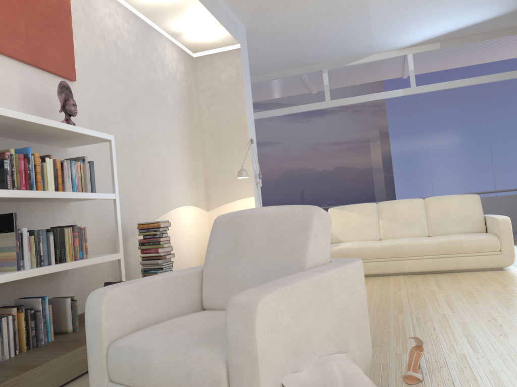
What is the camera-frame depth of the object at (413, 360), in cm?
212.9
